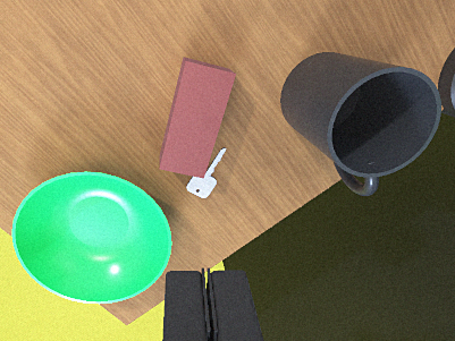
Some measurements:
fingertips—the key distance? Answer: 25.1 centimeters.
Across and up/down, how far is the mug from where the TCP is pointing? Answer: 15.8 centimeters right / 0.4 centimeters up.
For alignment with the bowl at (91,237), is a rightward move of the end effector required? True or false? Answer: False.
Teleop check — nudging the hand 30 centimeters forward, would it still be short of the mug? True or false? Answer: False.
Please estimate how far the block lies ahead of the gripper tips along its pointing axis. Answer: 21.0 centimeters.
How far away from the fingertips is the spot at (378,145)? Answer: 23.6 centimeters.
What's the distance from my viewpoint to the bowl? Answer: 39.5 centimeters.
